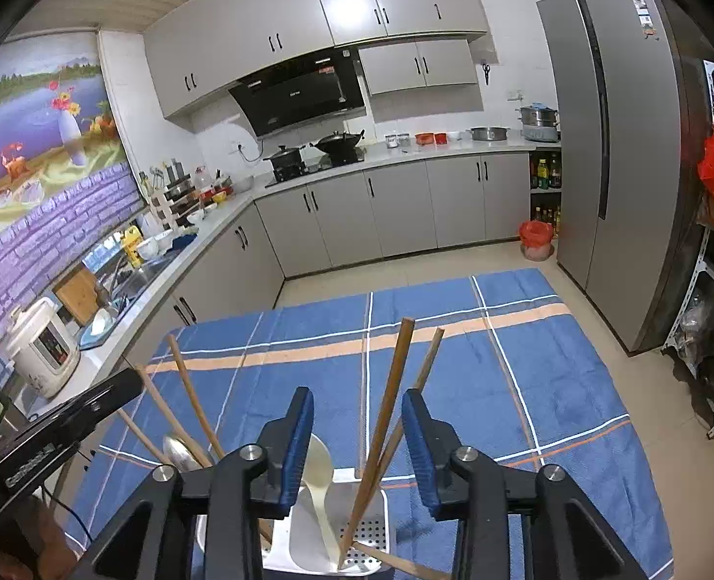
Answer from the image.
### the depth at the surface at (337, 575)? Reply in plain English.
12.6 cm from the camera.

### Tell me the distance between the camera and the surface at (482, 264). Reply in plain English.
Approximately 192.7 cm.

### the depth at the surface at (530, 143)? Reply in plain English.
Its depth is about 173.7 cm.

